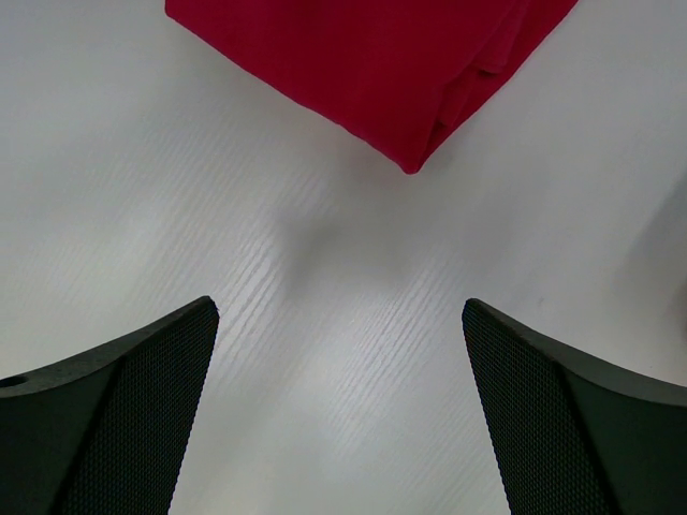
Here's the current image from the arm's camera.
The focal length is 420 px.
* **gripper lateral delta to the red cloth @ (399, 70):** Right by 28 millimetres.
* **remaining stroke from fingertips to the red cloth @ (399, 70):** 115 millimetres.
